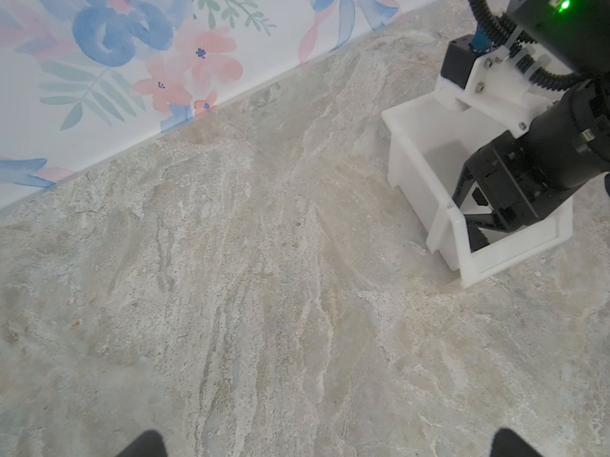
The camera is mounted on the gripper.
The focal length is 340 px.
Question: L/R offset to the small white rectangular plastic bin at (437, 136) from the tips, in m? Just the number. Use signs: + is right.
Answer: 0.123

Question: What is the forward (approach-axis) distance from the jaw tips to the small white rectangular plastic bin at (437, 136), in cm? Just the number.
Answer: 33.7

